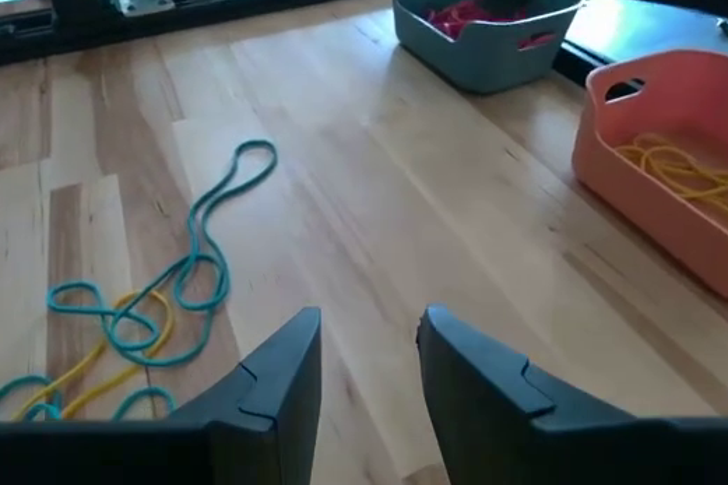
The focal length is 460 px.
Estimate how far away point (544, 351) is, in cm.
21.0
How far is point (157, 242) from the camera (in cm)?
26.5
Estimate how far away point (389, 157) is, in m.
0.312
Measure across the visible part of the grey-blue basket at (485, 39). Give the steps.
Real size ≈ 13.4 cm
Edges: (401, 45), (559, 45)
Size in pixels = 559 − 401 = 158 px
